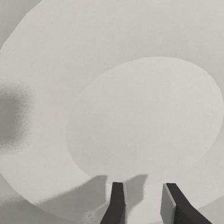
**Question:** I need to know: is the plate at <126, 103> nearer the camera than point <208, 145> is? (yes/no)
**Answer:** yes

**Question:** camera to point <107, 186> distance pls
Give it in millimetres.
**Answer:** 146

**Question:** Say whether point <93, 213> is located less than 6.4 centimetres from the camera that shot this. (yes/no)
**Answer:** no

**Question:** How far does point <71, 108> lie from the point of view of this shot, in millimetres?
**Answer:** 106

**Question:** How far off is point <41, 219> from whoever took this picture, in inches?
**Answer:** 6.6

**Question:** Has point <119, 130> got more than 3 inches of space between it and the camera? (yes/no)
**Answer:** yes

